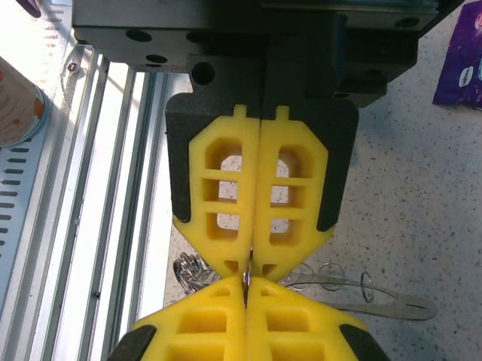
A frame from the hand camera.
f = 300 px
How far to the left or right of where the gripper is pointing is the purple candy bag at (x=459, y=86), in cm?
21.5 cm to the right, roughly.
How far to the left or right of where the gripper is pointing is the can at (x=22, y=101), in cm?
19.8 cm to the left, roughly.
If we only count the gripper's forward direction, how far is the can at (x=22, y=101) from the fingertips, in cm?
Roughly 19.7 cm ahead of the tips.
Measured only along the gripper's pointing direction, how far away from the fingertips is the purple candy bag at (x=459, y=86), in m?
It's 0.237 m.
